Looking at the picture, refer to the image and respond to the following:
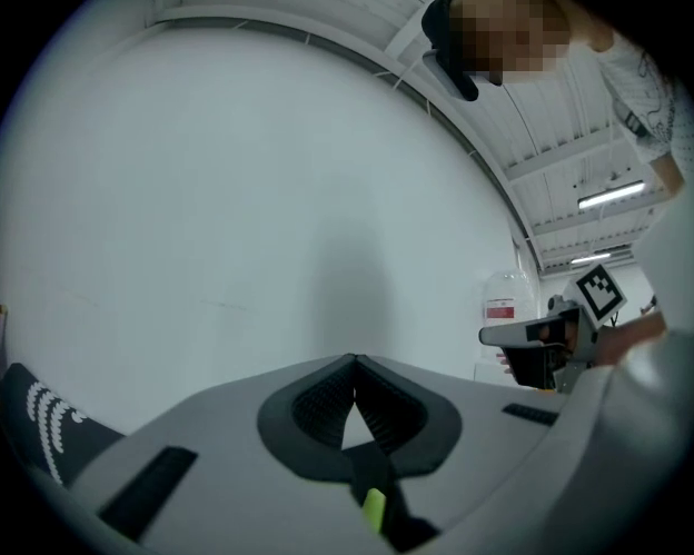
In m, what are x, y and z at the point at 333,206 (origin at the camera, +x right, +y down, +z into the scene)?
(-0.039, -0.196, 0.438)

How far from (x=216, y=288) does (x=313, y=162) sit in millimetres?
416

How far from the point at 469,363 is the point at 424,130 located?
1.44 meters

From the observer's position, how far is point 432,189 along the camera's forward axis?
2.309ft

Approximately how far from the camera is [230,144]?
323mm

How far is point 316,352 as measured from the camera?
363mm

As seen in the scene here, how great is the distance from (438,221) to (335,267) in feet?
1.84

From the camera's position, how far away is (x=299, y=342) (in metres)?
0.35

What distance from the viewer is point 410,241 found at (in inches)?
22.12

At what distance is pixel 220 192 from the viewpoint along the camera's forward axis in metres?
0.31

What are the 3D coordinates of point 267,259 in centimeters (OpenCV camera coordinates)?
(-17.3, -3.8, 34.5)

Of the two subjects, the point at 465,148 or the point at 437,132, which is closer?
the point at 437,132

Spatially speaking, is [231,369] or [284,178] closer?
[231,369]

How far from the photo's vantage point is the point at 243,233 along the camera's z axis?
32.7 cm

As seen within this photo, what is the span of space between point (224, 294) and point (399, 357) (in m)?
0.49

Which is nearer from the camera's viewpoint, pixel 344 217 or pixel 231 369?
pixel 231 369

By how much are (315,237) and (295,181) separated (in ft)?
0.54

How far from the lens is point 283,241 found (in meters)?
0.37

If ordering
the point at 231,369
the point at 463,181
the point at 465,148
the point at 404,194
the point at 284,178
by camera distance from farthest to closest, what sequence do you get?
the point at 465,148 > the point at 463,181 > the point at 404,194 > the point at 284,178 > the point at 231,369

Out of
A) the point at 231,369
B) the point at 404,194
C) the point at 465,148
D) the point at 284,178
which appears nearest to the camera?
the point at 231,369

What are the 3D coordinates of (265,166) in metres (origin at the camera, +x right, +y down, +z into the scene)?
(-0.214, -0.287, 0.364)

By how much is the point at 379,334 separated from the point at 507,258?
1754mm

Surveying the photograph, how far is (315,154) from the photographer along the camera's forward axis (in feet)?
1.43
